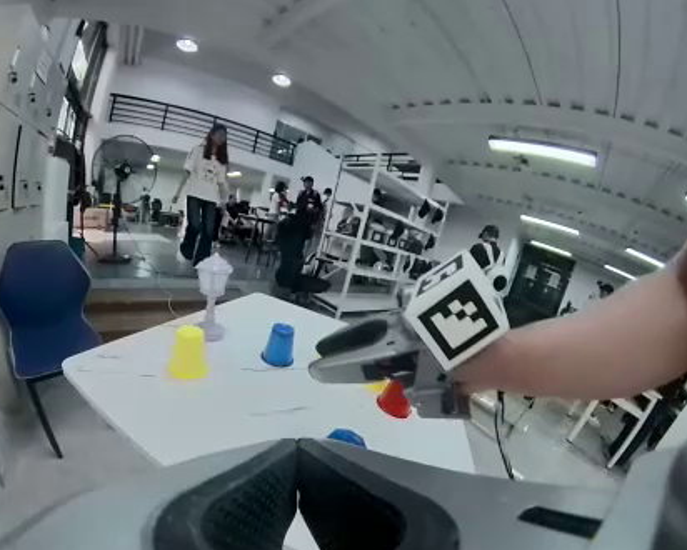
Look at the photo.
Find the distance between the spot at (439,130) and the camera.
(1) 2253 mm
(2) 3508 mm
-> (2)
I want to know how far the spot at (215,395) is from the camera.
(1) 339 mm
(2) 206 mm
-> (1)
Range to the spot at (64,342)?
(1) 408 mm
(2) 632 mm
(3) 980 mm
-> (2)
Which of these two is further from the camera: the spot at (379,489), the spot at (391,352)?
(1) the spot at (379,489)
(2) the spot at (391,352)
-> (2)
